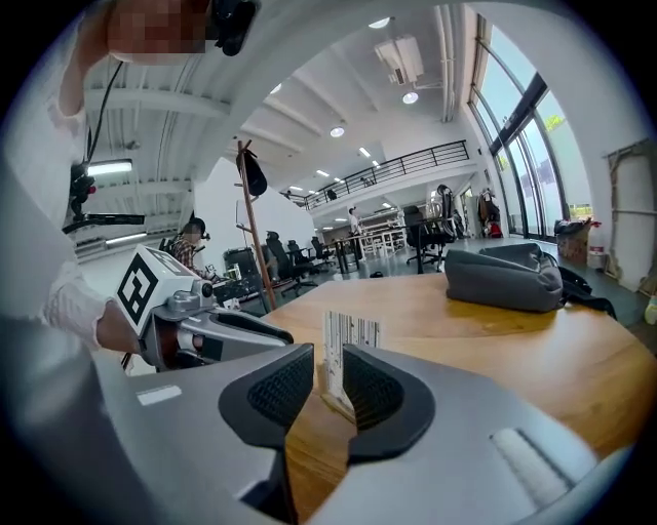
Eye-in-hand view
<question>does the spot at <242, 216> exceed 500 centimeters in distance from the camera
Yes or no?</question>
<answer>no</answer>
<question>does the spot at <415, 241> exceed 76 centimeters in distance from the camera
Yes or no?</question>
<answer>yes</answer>
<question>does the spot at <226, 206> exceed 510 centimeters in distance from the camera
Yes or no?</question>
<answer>no</answer>
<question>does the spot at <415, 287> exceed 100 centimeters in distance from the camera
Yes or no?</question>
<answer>no</answer>
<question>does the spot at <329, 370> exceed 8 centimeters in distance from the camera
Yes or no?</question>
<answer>yes</answer>
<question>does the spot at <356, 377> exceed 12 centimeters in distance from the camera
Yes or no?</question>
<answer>no</answer>
